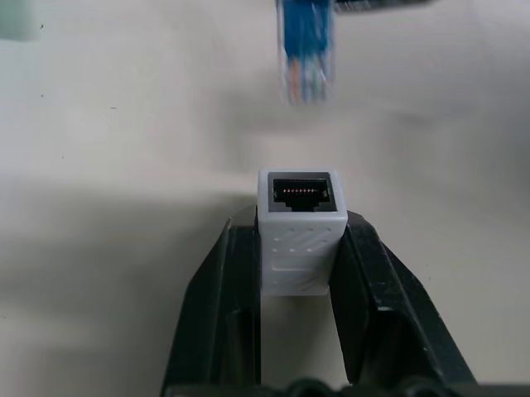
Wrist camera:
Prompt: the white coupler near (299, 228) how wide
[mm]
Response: 20 mm

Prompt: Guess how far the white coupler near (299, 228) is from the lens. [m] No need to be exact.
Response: 0.08 m

